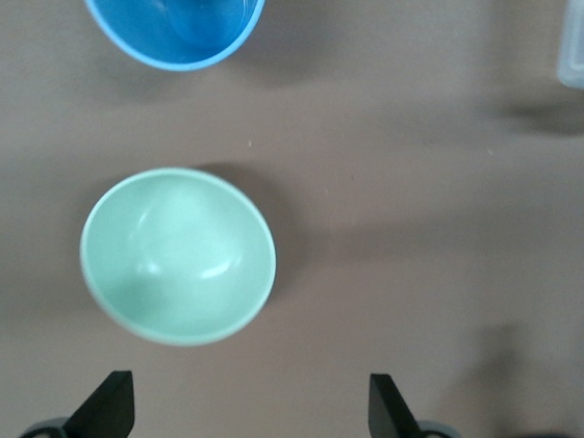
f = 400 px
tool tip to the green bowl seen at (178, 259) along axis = 0.179 metres.
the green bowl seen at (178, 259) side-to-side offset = 0.074 metres left.
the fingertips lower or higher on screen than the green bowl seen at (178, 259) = Lower.
